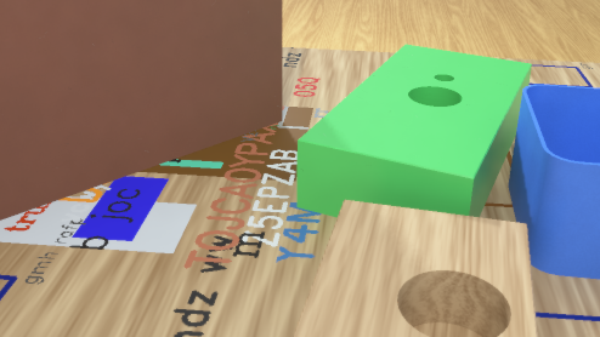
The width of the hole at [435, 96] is 26 mm.
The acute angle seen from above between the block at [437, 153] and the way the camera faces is 25°.
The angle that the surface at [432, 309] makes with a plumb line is 0°.
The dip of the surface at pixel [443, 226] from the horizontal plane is 0°.
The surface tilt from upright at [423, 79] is 90°.
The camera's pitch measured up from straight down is 62°.
